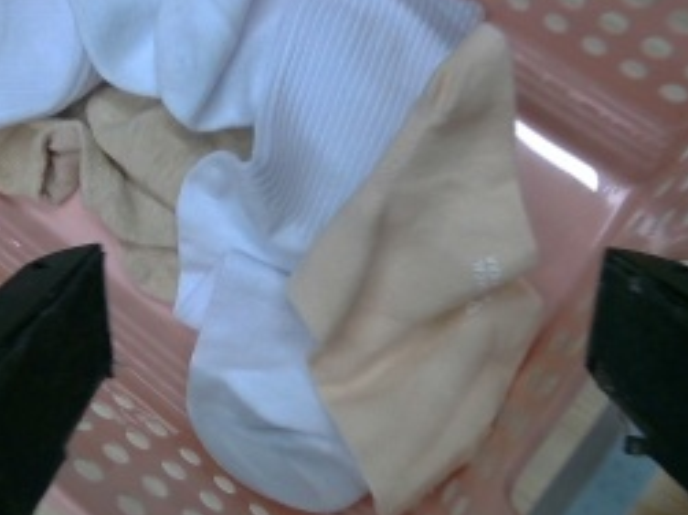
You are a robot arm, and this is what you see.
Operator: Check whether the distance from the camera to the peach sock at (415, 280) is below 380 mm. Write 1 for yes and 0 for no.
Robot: 1
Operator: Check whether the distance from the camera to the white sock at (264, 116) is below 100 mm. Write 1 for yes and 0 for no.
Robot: 0
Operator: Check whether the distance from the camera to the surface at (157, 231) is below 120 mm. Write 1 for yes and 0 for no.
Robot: 0
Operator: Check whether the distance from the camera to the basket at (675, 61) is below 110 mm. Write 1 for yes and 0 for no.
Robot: 0
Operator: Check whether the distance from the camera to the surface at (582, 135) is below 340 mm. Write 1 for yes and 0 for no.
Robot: 1
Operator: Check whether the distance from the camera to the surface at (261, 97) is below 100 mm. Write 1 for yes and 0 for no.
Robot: 0
